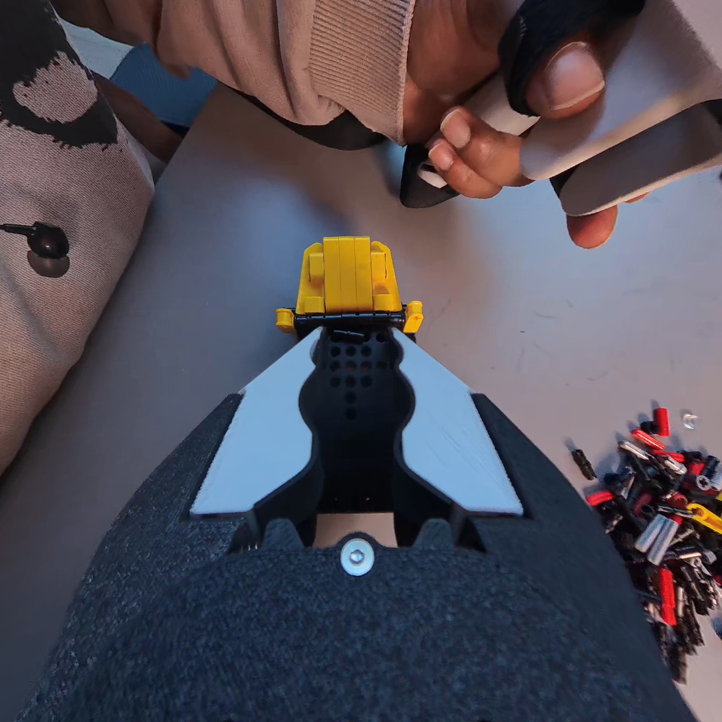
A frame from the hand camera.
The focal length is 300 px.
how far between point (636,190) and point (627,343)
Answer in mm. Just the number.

115

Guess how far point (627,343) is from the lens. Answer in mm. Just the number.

187

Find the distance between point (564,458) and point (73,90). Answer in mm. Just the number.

303

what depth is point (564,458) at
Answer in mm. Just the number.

170

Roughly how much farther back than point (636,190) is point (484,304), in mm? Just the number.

83

